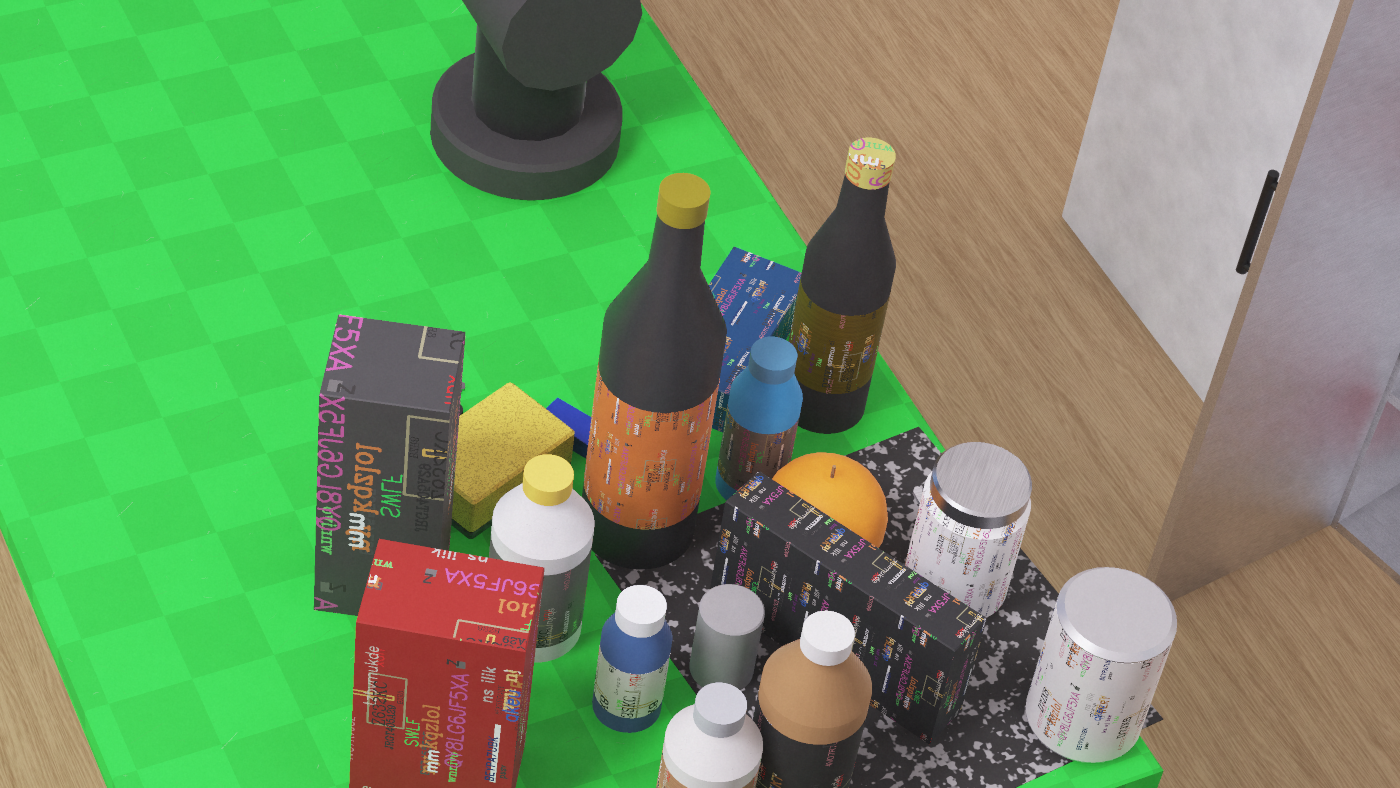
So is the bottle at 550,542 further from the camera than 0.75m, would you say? yep
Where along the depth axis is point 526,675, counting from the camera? approx. 1.74m
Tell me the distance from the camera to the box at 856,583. approx. 1.85m
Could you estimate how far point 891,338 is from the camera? approx. 3.40m
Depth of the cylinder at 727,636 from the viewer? approx. 1.86m
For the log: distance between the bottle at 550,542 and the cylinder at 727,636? approx. 0.13m
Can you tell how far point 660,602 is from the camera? approx. 1.82m
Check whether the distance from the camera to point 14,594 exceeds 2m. yep
